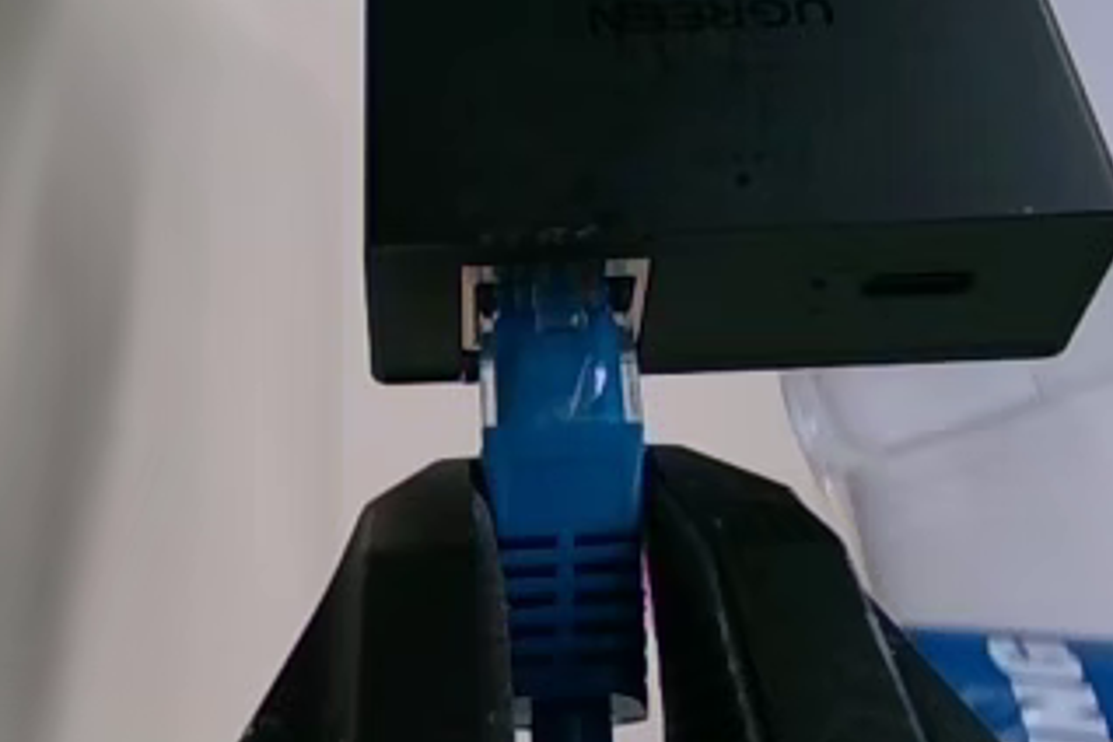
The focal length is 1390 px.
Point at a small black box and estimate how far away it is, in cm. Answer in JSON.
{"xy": [771, 75], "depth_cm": 11.7}
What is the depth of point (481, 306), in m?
0.11
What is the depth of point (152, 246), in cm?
24.5
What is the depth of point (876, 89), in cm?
11.5
